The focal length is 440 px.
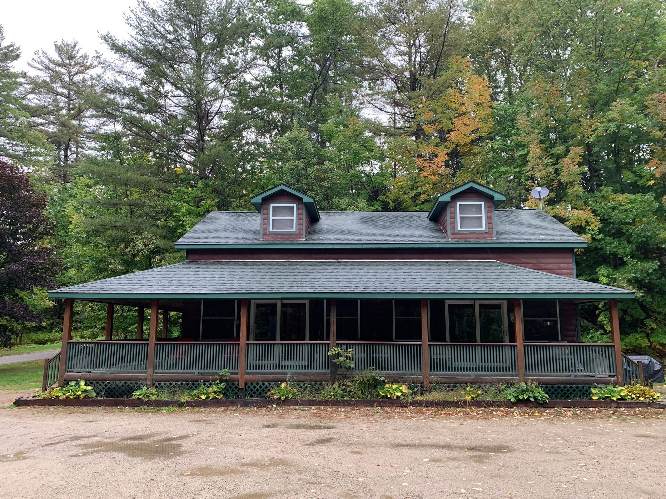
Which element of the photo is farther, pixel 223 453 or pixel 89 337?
pixel 89 337

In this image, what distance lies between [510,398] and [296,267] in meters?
6.84

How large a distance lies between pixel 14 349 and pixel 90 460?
82.6 ft

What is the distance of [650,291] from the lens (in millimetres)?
19269

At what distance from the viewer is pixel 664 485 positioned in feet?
18.4

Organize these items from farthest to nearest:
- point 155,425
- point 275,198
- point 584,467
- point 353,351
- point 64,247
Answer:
point 64,247 → point 275,198 → point 353,351 → point 155,425 → point 584,467

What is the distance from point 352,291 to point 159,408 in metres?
5.43

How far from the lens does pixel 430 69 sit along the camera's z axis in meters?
27.3

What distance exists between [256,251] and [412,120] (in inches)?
631

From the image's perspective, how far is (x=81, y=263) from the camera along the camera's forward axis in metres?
21.8

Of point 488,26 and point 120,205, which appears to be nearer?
point 120,205

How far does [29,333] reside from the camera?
1160 inches

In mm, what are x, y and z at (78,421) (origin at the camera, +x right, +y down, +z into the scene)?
(-5365, 3633, 9307)

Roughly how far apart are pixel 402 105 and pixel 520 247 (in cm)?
1649

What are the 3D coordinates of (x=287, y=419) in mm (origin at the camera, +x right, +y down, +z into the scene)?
(-974, 3676, 9496)

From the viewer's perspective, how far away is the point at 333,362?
36.9 ft

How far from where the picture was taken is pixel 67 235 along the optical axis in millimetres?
25423

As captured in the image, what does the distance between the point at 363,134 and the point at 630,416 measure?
20.4 metres

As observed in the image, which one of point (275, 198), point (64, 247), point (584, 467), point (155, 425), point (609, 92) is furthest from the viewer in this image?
point (64, 247)

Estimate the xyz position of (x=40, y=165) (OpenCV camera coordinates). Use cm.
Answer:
(-2010, -581, 3037)

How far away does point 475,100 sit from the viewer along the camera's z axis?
79.3 feet

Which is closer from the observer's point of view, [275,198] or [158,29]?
[275,198]

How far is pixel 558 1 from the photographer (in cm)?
2246
